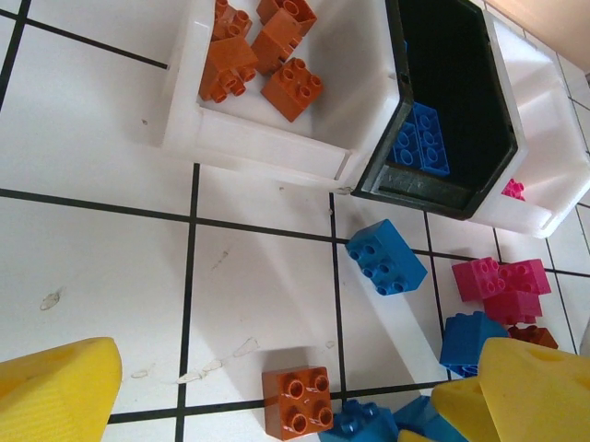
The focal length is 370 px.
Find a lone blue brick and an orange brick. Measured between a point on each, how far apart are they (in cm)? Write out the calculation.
Lone blue brick: at (387, 257), depth ≈ 24.0 cm
Orange brick: at (296, 401), depth ≈ 18.9 cm
Offset in the image plane ≈ 9.3 cm
Depth offset = 24.0 − 18.9 = 5.1 cm
Straight-line distance = √(offset in the image plane² + depth offset²) = √(9.3² + 5.1²) = 10.6 cm
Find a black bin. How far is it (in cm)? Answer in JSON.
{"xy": [443, 110], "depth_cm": 32.2}
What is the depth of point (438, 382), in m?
0.27
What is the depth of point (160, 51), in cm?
23.3
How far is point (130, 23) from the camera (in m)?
0.23
